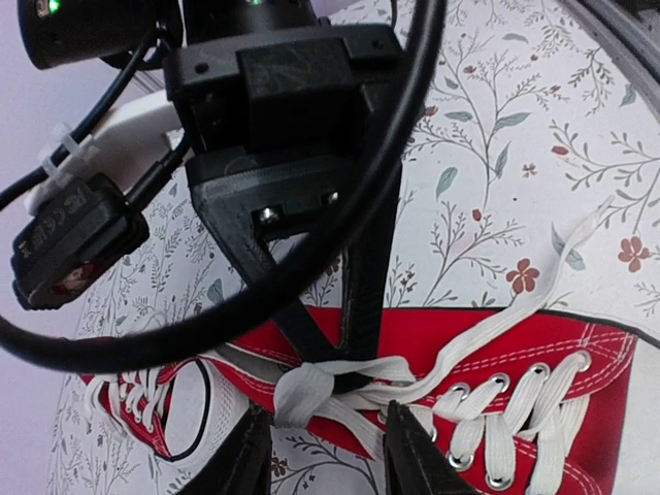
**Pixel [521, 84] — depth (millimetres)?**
Roughly 218 millimetres

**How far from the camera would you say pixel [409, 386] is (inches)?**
Roughly 4.7 inches

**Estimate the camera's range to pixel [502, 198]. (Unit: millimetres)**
Roughly 189 millimetres

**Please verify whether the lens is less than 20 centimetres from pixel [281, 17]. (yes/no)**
Yes

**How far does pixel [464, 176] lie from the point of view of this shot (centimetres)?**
Roughly 21.1 centimetres

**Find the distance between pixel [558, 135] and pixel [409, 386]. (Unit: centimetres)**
Roughly 18.0 centimetres

